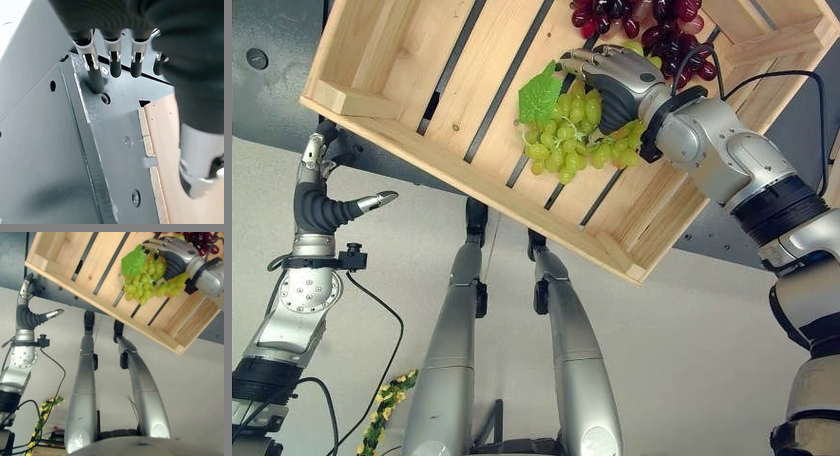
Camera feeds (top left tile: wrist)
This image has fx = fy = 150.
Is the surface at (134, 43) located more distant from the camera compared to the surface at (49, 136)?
no
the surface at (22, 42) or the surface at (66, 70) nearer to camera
the surface at (66, 70)
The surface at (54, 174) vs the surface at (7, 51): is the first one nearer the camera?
yes
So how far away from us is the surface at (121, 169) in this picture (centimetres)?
14.3 cm
